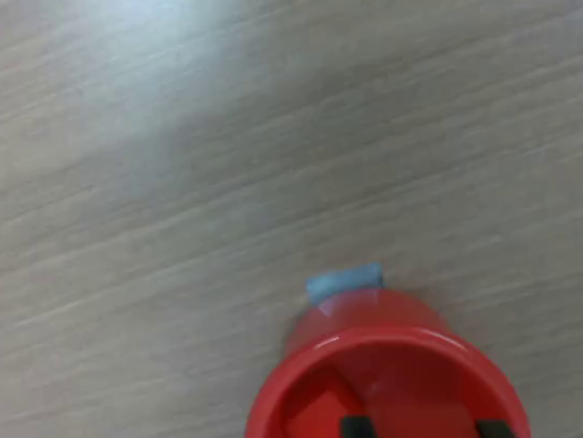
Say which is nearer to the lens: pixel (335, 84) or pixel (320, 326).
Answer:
That's pixel (320, 326).
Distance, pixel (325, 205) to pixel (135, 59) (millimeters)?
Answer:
Roughly 99 mm in a straight line.
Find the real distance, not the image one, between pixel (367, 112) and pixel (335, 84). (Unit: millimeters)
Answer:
About 18 mm apart.
